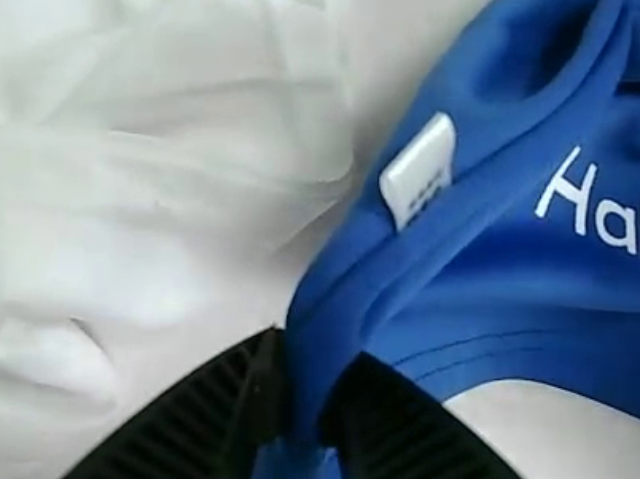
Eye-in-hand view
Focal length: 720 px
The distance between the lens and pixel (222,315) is 0.248 metres.
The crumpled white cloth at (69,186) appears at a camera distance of 0.213 metres.
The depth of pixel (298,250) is 0.241 metres.
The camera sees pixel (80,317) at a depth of 0.226 metres.
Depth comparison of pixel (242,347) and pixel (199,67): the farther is pixel (199,67).
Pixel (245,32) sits 0.220 metres from the camera.
